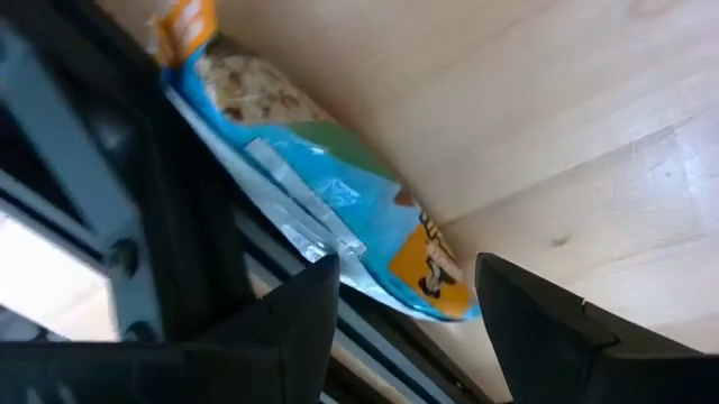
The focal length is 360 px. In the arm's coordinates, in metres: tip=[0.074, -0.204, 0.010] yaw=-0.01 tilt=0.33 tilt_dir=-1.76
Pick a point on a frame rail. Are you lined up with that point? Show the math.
Frame rail: at (169, 226)
Spot straight below the gripper: (396, 268)
Gap right in the picture ≈ -0.054 m
Gap up in the picture ≈ 0.026 m
Picture right, in the arm's axes = (cos(yaw), sin(yaw)) = (cos(-0.01), sin(-0.01)) = (1.000, -0.010)
Picture up, in the arm's axes = (-sin(yaw), cos(yaw)) = (0.010, 1.000)
Move = gap right × picture right + gap up × picture up = -0.054 × (1.000, -0.010) + 0.026 × (0.010, 1.000) = (-0.054, 0.027) m
New position = tip + move = (0.074, -0.204) + (-0.054, 0.027) = (0.020, -0.177) m
Length of the move = √((-0.054)² + 0.027²) = 0.060 m
Lined up (within 0.02 m)? 0.060 ≥ 0.02, so no
